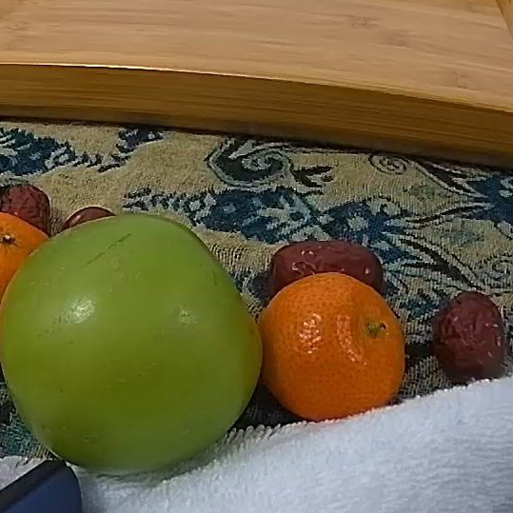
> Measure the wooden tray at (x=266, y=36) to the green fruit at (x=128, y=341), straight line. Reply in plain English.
Close to 23.5 centimeters.
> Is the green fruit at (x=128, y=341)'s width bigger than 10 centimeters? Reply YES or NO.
NO
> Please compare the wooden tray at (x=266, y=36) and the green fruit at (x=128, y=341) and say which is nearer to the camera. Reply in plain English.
I'd say the green fruit.
